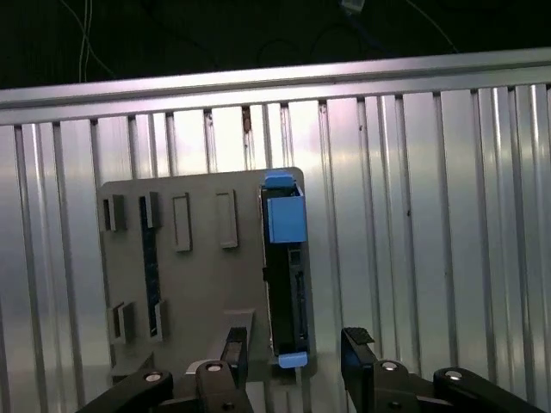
(1) Estimate the distance that separates the spot at pixel (164, 359) and the spot at pixel (58, 174). (in inches) Roughly is fine.
Solution: 9
(2) What's the distance from my viewpoint to the spot at pixel (362, 144), in inches? Roughly is fine.
Solution: 14
(3) What's the straight distance from the spot at pixel (429, 161) over to the spot at pixel (415, 64), in inches? Roughly is fine.
Solution: 4
(4) Say the depth of the spot at pixel (164, 359). (in inches) Roughly is fine.
Solution: 14
